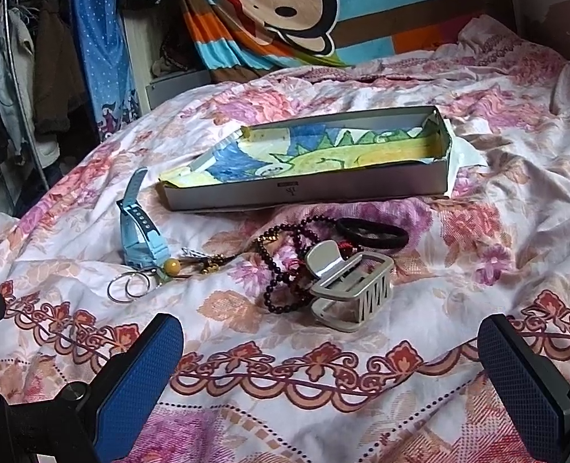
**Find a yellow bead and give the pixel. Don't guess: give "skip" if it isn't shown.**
(173, 267)

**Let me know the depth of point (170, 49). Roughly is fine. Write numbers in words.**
one hundred fifty-four centimetres

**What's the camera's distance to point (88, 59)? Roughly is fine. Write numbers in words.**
one hundred ten centimetres

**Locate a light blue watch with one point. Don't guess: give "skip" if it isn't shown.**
(140, 232)

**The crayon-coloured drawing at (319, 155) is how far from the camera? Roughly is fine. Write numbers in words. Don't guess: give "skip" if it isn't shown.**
forty-nine centimetres

